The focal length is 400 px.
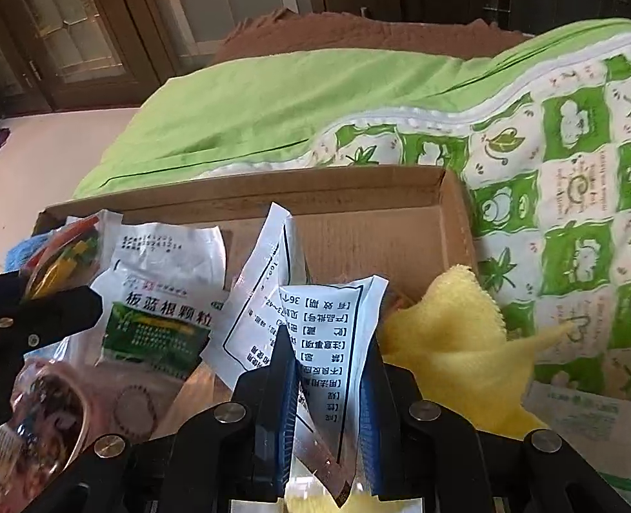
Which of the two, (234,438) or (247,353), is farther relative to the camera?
(247,353)

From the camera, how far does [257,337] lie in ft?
0.395

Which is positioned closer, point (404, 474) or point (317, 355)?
point (404, 474)

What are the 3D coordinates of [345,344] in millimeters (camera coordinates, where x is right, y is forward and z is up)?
(8, 107, -23)

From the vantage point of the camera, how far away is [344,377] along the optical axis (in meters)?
0.104

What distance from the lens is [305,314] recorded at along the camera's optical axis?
0.365ft

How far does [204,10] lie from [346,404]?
3.847 ft

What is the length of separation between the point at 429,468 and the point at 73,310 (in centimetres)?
15.5

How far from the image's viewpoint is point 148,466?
6.9 centimetres

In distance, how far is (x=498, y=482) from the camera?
0.066m

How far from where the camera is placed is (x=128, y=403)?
0.170 meters

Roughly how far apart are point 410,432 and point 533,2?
94.7cm

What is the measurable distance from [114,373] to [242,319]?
9.6 centimetres

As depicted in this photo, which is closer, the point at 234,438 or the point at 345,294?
the point at 234,438

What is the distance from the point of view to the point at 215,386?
16.7 cm

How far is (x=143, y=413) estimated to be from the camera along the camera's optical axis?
0.171 metres

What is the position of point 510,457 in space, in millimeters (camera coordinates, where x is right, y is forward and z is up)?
(39, 69, -41)
